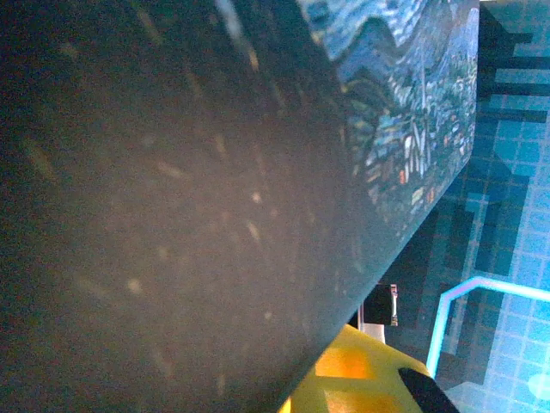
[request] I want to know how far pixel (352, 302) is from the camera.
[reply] Roughly 2.5 inches
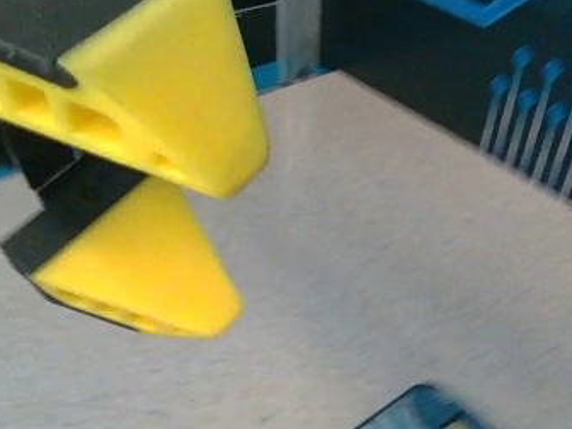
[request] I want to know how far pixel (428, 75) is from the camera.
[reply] Roughly 30.9 inches
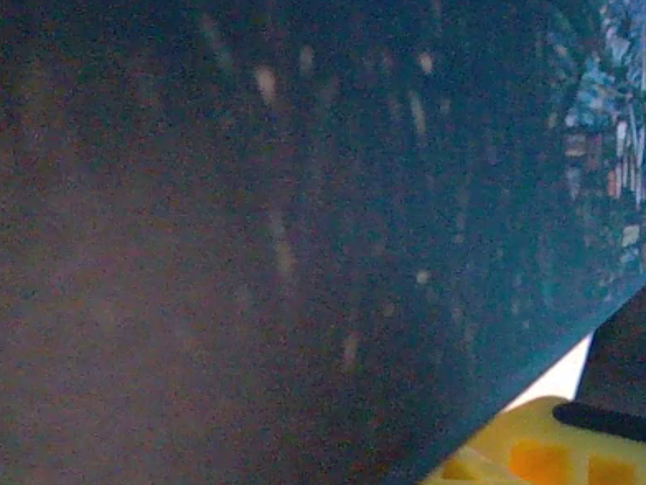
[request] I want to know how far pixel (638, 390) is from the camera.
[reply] Roughly 25.1 inches
